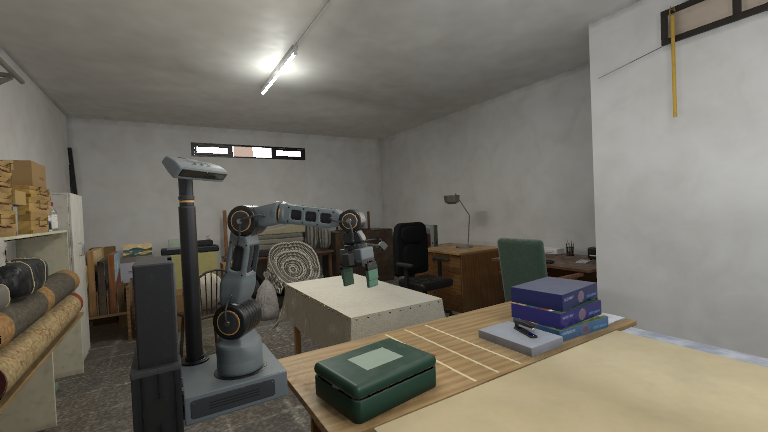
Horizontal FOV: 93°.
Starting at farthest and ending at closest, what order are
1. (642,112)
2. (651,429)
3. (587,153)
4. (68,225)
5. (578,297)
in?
(587,153) > (68,225) > (642,112) > (578,297) > (651,429)

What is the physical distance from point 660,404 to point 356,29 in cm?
299.9

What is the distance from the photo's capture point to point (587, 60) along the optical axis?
3.834m

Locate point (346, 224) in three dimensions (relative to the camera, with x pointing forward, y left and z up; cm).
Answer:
(106.9, 11.0, -2.5)

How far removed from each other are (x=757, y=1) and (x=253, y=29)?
3363mm

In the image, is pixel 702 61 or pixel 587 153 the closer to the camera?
pixel 702 61

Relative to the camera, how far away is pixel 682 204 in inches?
100.26

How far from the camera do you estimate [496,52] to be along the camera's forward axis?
3.533m

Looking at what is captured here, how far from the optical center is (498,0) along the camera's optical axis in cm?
263.4

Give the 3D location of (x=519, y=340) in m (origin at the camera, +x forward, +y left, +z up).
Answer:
(1.599, -0.596, -0.548)

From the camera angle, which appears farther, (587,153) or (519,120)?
(519,120)

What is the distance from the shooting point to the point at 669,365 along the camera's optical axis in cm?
133.9

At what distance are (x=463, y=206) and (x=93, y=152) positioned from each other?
17.500ft

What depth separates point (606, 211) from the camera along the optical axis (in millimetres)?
2984

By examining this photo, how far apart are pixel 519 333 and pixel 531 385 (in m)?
0.468

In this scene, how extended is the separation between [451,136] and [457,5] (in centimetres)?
316.4

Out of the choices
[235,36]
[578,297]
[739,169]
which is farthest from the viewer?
[235,36]

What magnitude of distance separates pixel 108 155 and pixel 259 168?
212.9 cm

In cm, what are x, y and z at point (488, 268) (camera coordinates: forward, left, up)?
(484.1, -139.3, -70.0)

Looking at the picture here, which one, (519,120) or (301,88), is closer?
(301,88)

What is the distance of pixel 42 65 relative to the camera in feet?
11.106

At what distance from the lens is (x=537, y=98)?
444.8cm

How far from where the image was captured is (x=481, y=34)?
314.7 centimetres
